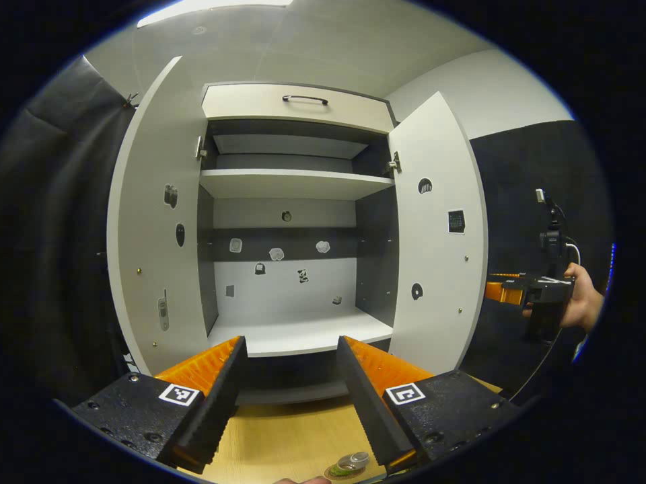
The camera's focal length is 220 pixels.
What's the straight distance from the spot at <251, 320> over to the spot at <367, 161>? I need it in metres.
0.690
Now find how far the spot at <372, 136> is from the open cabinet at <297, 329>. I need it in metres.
0.661
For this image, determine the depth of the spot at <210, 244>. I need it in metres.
0.573
